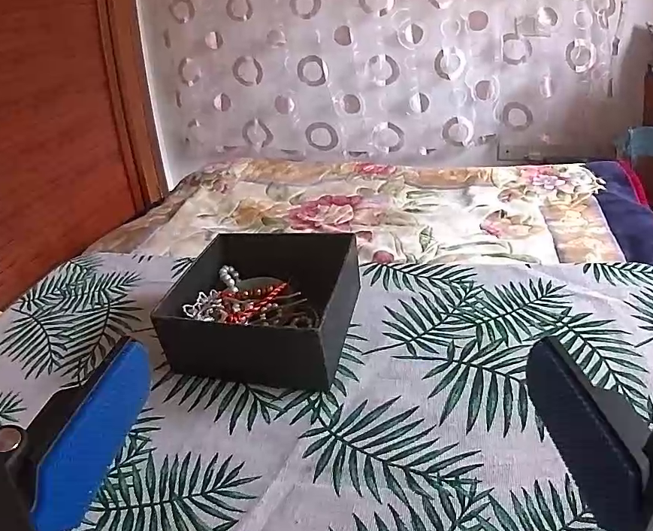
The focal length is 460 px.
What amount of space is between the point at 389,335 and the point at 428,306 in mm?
48

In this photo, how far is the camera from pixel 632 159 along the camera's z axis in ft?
4.832

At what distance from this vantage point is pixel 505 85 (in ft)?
6.183

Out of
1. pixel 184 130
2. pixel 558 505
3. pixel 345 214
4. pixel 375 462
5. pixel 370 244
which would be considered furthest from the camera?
pixel 184 130

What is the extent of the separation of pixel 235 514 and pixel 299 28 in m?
2.120

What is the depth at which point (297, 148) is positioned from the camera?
2.264m

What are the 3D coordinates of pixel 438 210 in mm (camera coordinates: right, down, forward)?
(301, -146, 1215)

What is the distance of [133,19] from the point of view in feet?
6.468

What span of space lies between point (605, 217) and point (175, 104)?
2099mm

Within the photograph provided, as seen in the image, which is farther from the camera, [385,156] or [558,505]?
[385,156]

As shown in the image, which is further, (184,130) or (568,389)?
(184,130)

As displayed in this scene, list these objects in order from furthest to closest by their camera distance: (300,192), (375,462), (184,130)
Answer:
1. (184,130)
2. (300,192)
3. (375,462)

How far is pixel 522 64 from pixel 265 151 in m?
1.338

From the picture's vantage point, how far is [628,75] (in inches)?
66.83

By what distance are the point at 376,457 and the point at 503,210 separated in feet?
3.390

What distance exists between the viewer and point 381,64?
1.970 m

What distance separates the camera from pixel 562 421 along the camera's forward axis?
8.6cm

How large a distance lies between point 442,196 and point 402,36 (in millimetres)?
1021

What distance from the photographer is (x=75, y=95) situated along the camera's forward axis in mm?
1112

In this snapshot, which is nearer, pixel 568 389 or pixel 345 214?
pixel 568 389

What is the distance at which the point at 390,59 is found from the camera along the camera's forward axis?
1949 mm

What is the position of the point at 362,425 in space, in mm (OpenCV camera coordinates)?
(23, 103, 286)

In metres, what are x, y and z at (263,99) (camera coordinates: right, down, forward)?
(-0.317, -0.812, 2.171)
